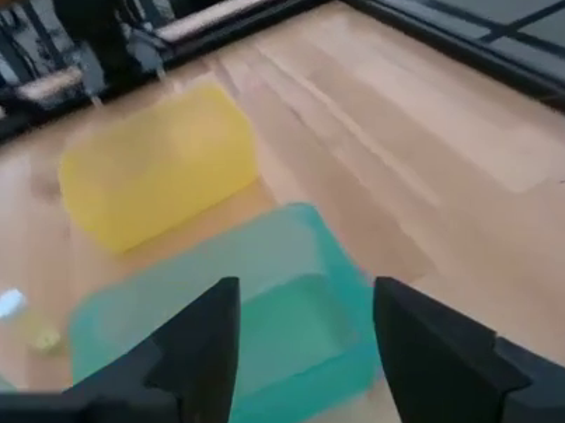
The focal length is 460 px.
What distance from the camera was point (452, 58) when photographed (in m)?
0.532

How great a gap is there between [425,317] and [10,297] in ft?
1.137

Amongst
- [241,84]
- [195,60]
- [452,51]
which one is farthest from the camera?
[195,60]

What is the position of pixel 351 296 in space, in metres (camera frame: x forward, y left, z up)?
(0.325, -0.049, -0.061)

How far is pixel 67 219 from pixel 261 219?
0.274 metres

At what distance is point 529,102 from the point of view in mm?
440

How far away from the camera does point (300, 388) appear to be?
262 millimetres

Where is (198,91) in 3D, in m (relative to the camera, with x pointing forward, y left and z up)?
(0.505, 0.095, 0.134)

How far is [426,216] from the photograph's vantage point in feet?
1.210

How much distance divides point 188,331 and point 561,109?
17.89 inches

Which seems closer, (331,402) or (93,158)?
(331,402)

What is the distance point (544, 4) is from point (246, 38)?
243.4 cm

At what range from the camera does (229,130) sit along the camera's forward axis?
1.362ft

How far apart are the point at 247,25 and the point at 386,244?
51.4 centimetres

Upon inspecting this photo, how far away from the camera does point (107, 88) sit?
68.9 cm

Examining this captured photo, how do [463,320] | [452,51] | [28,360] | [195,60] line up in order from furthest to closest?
[195,60] > [452,51] > [28,360] > [463,320]

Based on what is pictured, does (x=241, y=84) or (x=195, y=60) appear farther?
(x=195, y=60)

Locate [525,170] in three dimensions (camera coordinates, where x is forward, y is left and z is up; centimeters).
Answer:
(38.1, -20.0, 3.4)

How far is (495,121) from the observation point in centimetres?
43.3

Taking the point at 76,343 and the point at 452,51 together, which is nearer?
the point at 76,343

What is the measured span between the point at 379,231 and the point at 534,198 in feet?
0.398

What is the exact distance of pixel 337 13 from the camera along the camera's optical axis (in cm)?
70.4

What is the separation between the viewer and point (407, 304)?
3.59 inches
